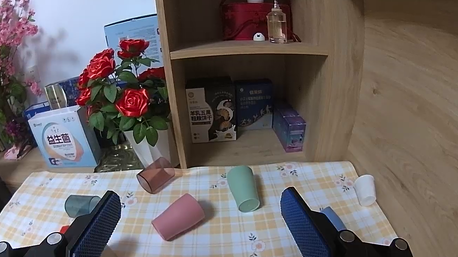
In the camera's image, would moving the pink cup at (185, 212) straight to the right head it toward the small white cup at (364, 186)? yes
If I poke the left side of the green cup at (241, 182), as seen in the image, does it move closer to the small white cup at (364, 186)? yes
